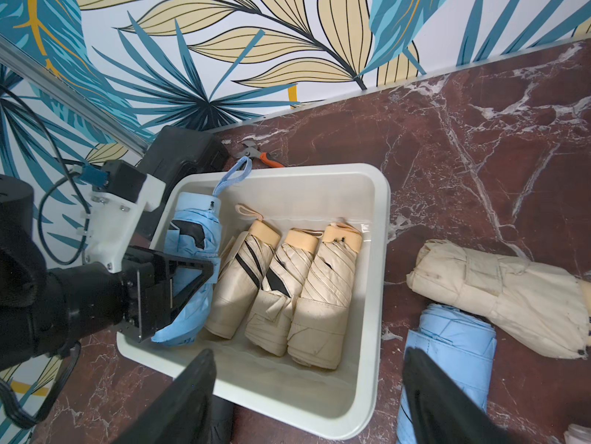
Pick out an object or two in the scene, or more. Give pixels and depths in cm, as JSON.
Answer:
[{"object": "light blue folded umbrella", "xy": [192, 238], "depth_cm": 30.3}]

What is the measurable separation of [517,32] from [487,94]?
11.2 cm

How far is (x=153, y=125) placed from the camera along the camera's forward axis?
27.63 inches

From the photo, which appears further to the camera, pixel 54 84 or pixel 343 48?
pixel 54 84

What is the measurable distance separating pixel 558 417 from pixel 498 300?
0.376 ft

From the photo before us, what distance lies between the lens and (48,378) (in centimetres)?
59.2

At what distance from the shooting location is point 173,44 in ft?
1.604

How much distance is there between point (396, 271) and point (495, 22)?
39.9cm

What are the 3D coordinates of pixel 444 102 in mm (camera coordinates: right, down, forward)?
(248, -185, 397)

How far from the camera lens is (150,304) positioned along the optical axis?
23.5 cm

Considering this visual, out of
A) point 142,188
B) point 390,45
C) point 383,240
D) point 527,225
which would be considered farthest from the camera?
point 390,45

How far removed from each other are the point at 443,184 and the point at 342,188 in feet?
0.590

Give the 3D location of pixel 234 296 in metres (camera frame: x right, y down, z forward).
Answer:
(-0.087, 0.100, 0.369)

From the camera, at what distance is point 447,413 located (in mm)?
66

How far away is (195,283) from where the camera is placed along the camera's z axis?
287 mm

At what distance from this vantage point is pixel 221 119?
0.641m

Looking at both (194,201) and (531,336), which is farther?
(194,201)

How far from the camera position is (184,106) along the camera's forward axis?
625 millimetres
